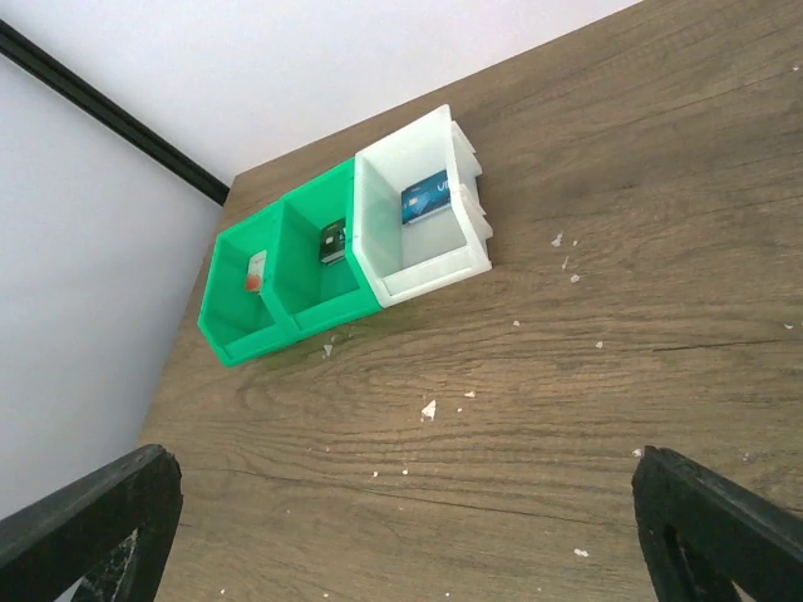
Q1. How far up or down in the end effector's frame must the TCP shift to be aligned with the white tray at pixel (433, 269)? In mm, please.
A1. 98mm down.

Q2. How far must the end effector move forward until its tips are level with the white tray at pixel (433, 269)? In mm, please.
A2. 363mm.

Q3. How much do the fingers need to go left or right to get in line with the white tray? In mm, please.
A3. 26mm to the right.

